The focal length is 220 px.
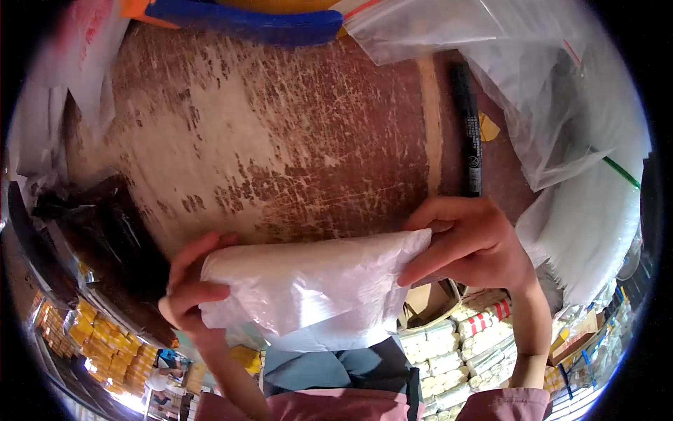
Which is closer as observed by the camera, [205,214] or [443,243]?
[443,243]

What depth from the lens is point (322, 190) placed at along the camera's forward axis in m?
0.17

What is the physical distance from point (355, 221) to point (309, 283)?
0.241 ft

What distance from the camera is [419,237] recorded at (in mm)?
142

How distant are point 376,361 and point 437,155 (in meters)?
0.48

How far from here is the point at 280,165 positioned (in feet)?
0.52

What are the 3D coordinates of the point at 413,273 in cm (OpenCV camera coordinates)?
(6.3, 4.9, 14.5)

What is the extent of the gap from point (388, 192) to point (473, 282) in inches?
4.08

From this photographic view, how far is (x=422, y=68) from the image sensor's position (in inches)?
4.92

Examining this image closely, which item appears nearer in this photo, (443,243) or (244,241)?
(443,243)

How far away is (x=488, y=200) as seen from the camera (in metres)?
0.13

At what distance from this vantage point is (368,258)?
137 millimetres

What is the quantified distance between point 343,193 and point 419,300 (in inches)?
52.58

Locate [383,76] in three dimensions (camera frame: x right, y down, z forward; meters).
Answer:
(0.039, -0.092, 0.129)

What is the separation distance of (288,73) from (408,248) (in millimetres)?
146

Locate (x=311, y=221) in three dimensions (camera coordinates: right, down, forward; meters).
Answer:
(-0.014, 0.012, 0.184)

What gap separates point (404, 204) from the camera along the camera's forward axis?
7.20 inches

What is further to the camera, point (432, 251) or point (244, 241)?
point (244, 241)

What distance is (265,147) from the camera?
0.15 metres

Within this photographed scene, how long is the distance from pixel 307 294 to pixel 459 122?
0.18 meters

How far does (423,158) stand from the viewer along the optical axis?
6.37 inches
